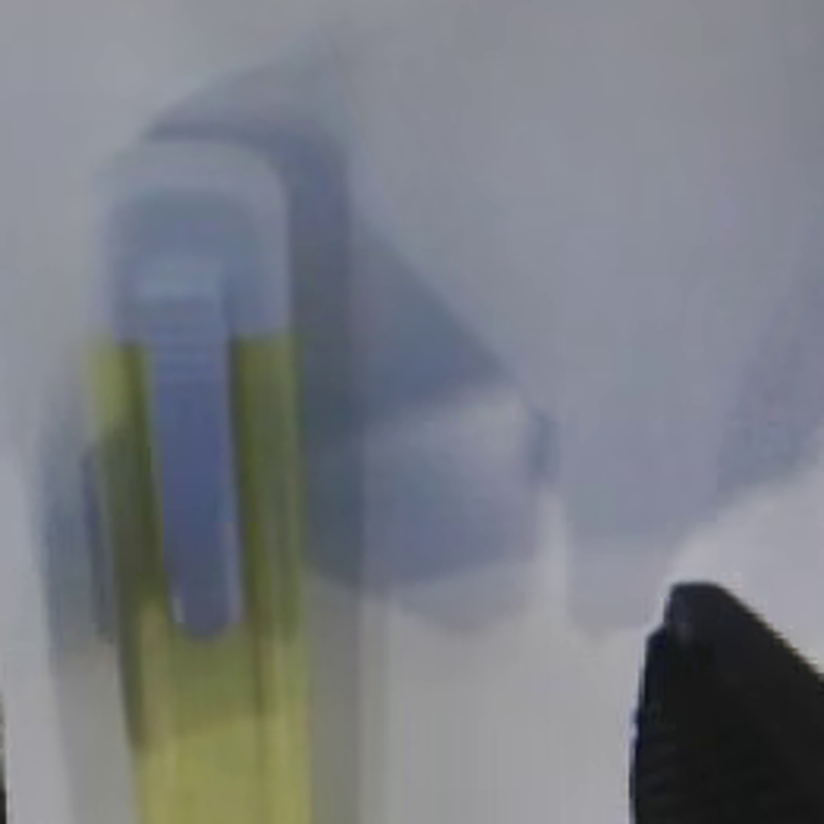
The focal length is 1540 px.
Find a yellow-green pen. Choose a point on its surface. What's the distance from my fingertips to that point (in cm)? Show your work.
Where the fingertips would meet: pixel (305, 634), depth ≈ 12.1 cm
Yellow-green pen: pixel (193, 363), depth ≈ 11.0 cm
Forward = object depth - fingertip depth = 11.0 - 12.1 = -1.1 cm
Right of the fingertips ≈ -0.8 cm
Down from the fingertips ≈ -2.2 cm
Total distance = √(forward² + right² + down²) = √((-1.1)² + (-0.8)² + (-2.2)²) = 2.6 cm
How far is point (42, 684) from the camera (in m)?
0.137
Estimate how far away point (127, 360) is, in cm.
11.2
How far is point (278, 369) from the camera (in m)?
0.113
